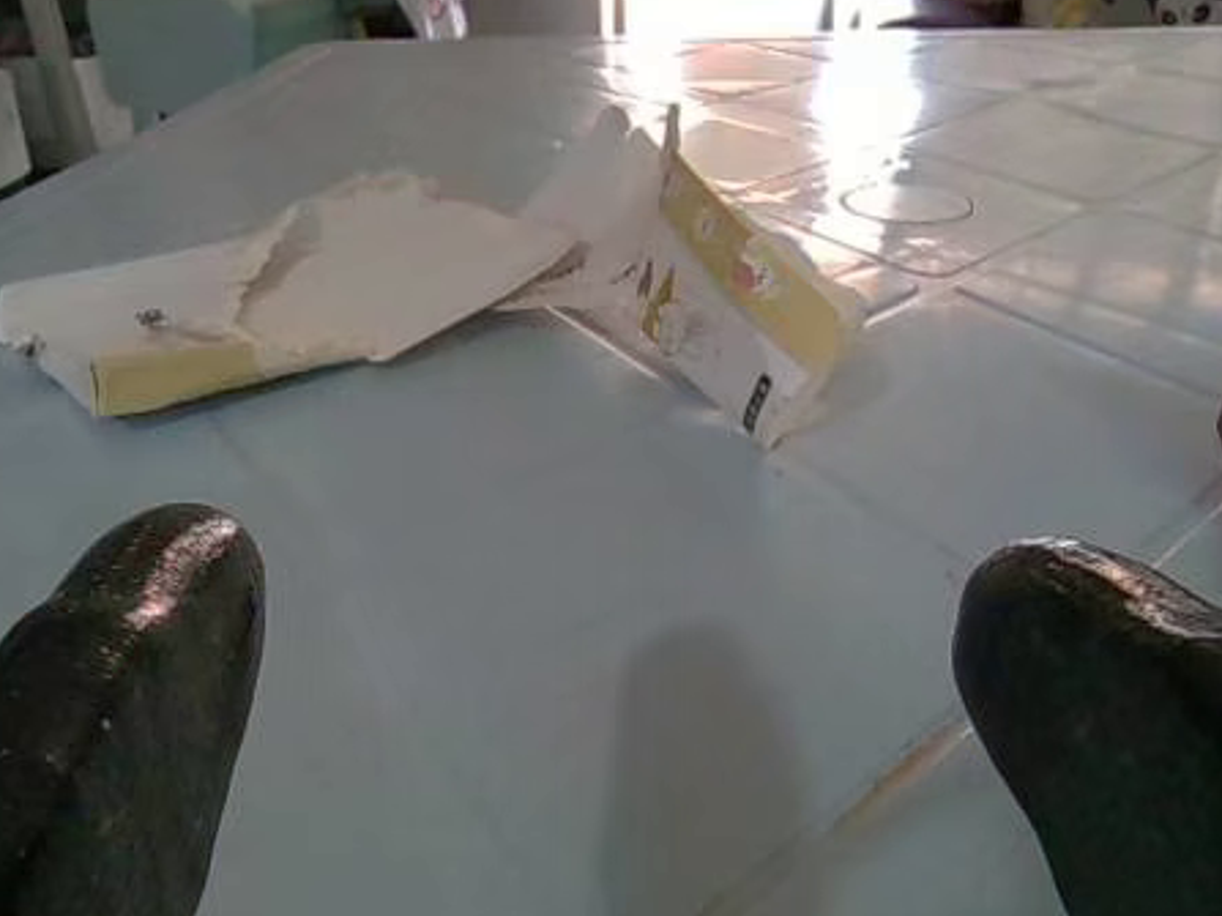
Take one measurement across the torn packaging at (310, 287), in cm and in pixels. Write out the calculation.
Actual span ≈ 15.9 cm
Opposite edges: (41, 371), (532, 218)
Span in pixels = √((532 − 41)² + (371 − 218)²) = 514 px
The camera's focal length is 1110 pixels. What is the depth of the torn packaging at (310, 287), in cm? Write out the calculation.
Depth = focal length × actual span ÷ span in pixels = 1110 × 15.9 ÷ 514 = 34.3 cm
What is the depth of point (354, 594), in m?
0.226
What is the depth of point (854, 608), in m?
0.216
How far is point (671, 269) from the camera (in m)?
0.293
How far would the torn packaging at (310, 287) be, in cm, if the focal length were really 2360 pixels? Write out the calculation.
Depth = focal length × actual span ÷ span in pixels = 2360 × 15.9 ÷ 514 = 73.0 cm
